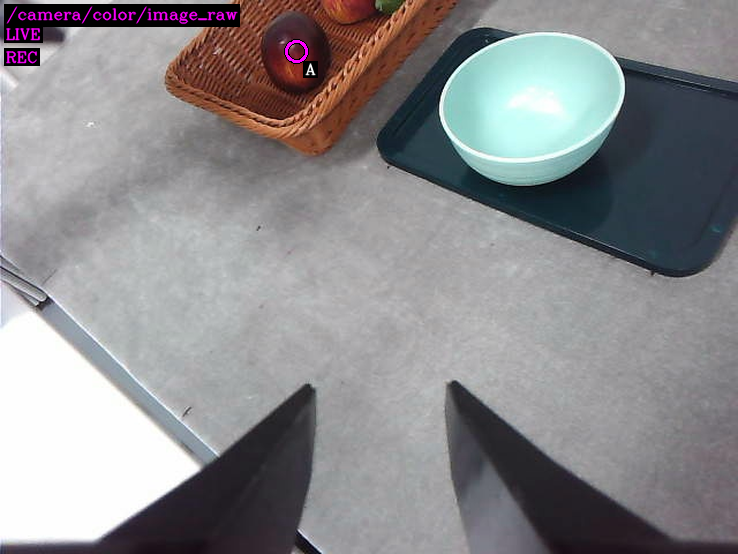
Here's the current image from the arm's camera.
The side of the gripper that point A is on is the left.
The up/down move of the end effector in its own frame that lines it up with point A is 9.0 cm up.
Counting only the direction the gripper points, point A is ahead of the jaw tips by 39.4 cm.
